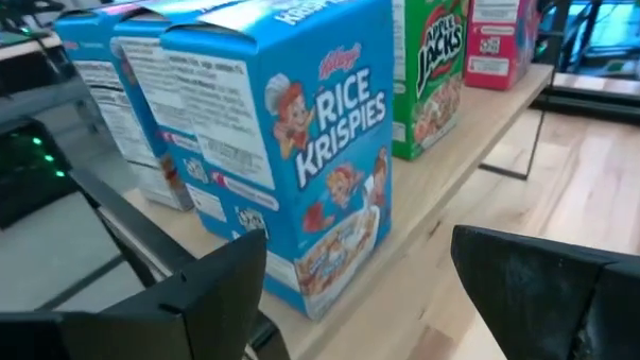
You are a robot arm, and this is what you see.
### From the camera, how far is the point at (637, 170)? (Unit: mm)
427 millimetres

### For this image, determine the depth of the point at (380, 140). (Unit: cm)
15.1 centimetres

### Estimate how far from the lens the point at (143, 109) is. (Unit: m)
0.193 metres

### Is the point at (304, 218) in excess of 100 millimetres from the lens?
yes

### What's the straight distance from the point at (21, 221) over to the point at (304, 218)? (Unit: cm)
249.8 centimetres

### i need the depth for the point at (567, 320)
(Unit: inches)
2.4 inches

